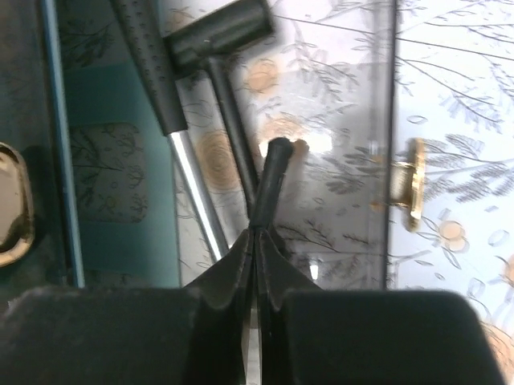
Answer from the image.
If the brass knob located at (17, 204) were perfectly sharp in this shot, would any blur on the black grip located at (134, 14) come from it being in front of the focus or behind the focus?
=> behind the focus
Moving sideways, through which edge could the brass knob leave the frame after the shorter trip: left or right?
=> left
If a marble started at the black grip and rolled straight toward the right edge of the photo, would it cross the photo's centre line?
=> yes
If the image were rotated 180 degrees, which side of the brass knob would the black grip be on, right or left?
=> left
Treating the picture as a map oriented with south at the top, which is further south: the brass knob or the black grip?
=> the black grip
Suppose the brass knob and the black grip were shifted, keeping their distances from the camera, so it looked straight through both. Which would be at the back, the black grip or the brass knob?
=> the black grip
